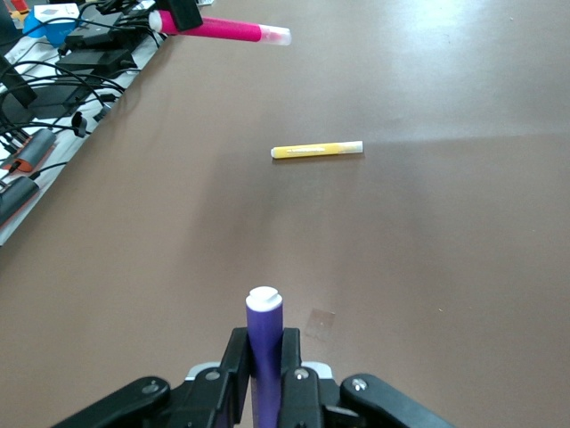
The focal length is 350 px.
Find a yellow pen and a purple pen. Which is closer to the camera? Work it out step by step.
Yellow pen: pixel (323, 149), depth ≈ 50.5 cm
Purple pen: pixel (264, 302), depth ≈ 14.9 cm
Depths: 14.9 < 50.5
Answer: purple pen
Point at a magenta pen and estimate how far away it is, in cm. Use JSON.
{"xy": [215, 27], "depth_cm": 34.8}
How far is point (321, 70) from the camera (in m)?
0.686
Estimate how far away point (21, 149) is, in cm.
61.5
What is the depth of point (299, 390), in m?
0.108
